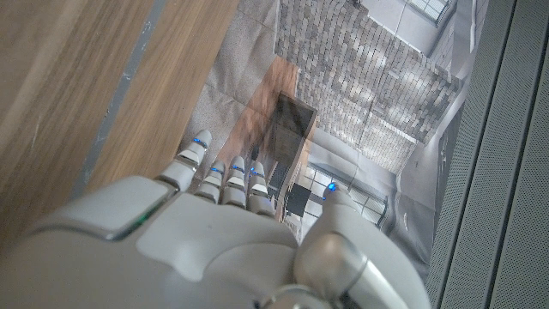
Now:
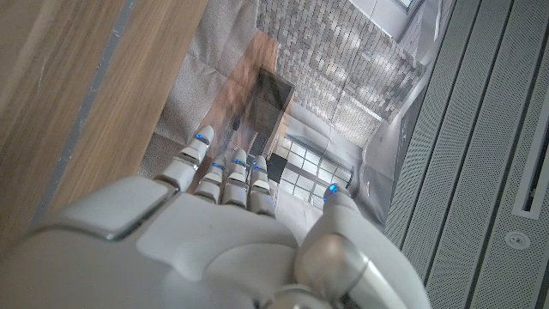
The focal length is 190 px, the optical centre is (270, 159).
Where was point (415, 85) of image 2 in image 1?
[452, 101]
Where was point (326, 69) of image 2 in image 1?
[350, 91]
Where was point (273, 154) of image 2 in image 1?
[295, 185]
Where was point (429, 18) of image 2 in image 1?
[462, 29]
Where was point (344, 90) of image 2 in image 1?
[371, 111]
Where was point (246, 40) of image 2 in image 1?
[264, 67]
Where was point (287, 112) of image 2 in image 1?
[310, 139]
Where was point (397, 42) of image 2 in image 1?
[428, 57]
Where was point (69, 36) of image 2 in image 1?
[71, 87]
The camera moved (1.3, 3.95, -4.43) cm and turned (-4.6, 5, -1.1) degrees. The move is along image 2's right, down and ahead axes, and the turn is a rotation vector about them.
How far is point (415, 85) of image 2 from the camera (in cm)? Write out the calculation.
Match in image 1: (452, 101)
Lens distortion: small, but non-square pixels can throw off triangulation
Depth: about 76.0 cm
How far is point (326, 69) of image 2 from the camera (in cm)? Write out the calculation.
Match in image 1: (350, 91)
Lens distortion: small, but non-square pixels can throw off triangulation
Depth: about 64.3 cm
